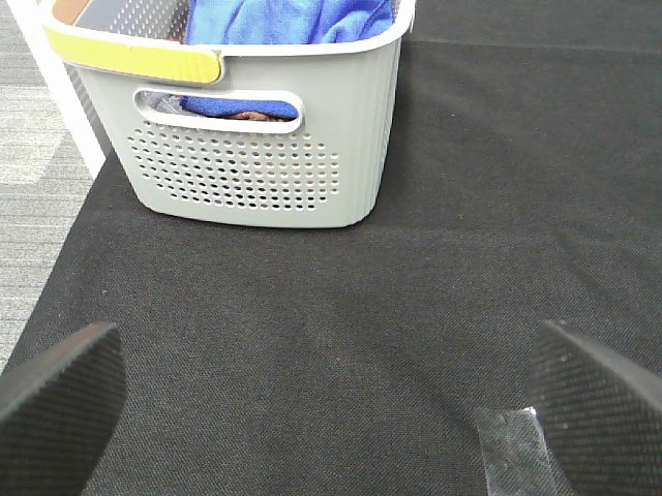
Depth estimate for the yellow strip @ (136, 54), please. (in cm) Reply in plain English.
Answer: The estimated depth of the yellow strip @ (136, 54) from the camera is 32.7 centimetres.
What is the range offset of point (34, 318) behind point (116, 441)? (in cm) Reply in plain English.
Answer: From the camera, point (34, 318) is more distant than point (116, 441) by 6.4 centimetres.
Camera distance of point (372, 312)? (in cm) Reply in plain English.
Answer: The camera sees point (372, 312) at a depth of 40.9 centimetres.
